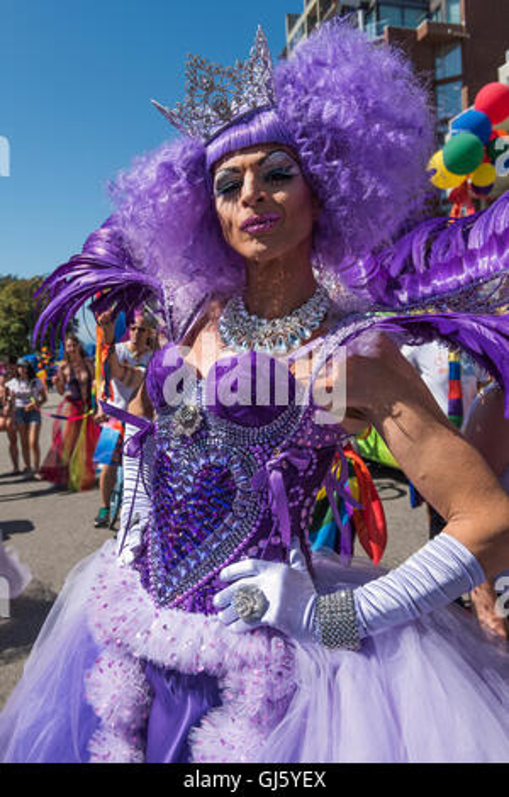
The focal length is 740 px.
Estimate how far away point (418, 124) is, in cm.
117.3
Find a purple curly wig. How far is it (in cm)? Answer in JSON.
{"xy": [333, 150], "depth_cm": 116.7}
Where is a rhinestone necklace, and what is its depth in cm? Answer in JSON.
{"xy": [272, 329], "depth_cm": 116.3}
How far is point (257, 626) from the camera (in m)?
0.974
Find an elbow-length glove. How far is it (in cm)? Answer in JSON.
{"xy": [346, 607], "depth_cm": 93.5}
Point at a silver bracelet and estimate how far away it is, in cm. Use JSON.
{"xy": [336, 621], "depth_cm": 93.5}
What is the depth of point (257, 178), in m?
1.112
